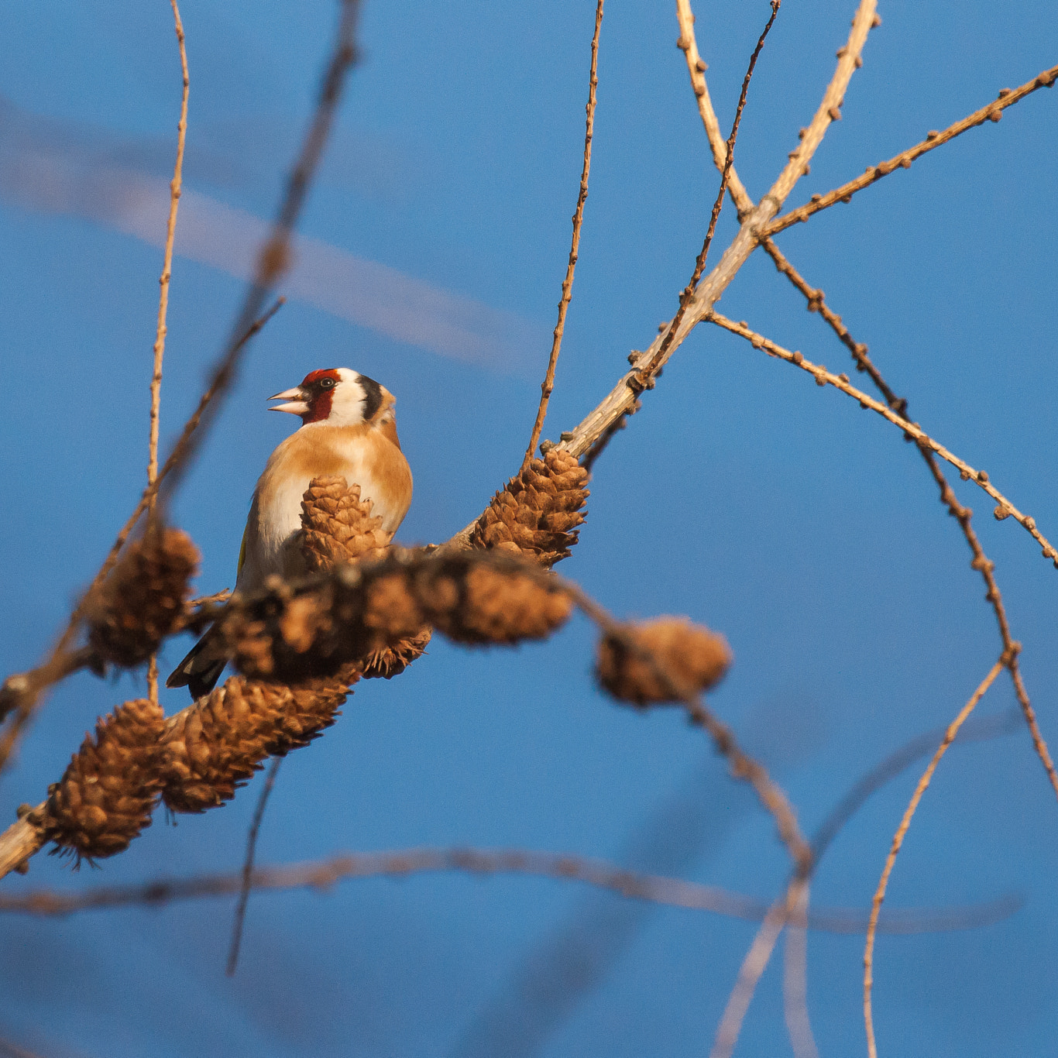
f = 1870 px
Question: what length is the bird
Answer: Roughly 11.5 centimetres at its longest.

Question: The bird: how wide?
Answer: It measures about 4.6 centimetres.

